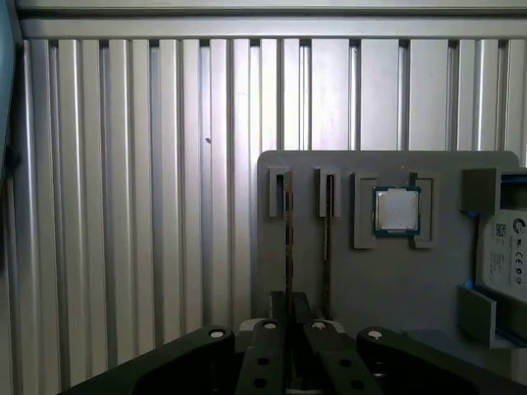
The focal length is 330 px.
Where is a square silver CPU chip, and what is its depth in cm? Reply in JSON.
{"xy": [396, 218], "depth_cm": 24.2}
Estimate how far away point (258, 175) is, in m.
0.25
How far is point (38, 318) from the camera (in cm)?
26.5
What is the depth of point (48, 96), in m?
0.26
